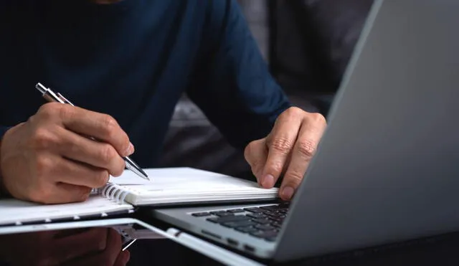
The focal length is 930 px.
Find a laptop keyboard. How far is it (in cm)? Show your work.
Position in the image: (250, 219)
Edges: (191, 214), (282, 221)
Size in the image = sqrt((282 - 191)^2 + (221 - 214)^2) = 91 px
Real size: about 7.4 cm
Distance from the camera = focal length * real size / size in the image = 930 * 7.4 / 91 = 75.6 cm
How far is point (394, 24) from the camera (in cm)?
61.6
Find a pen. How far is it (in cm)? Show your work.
Position in the image: (62, 100)
Edges: (38, 82), (148, 178)
Size in the image = sqrt((148 - 38)^2 + (178 - 82)^2) = 146 px
Real size: about 14.1 cm
Distance from the camera = focal length * real size / size in the image = 930 * 14.1 / 146 = 89.8 cm
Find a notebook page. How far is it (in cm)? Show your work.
Position in the image: (188, 186)
Edges: (110, 181), (277, 189)
Size in the image = sqrt((277 - 110)^2 + (189 - 181)^2) = 167 px
Real size: about 15.7 cm
Distance from the camera = focal length * real size / size in the image = 930 * 15.7 / 167 = 87.4 cm
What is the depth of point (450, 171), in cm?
69.7
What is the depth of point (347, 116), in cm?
61.8
